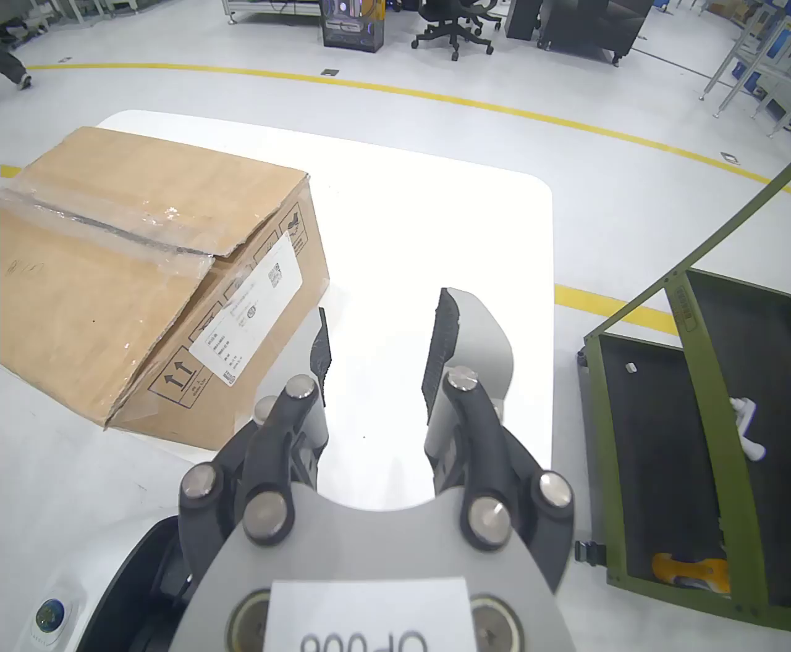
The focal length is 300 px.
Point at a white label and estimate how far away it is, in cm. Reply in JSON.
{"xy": [226, 345], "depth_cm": 23.9}
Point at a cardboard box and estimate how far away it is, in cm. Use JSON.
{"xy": [141, 252], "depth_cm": 21.4}
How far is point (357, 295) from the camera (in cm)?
39.9
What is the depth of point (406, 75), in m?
2.161
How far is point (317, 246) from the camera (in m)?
0.331
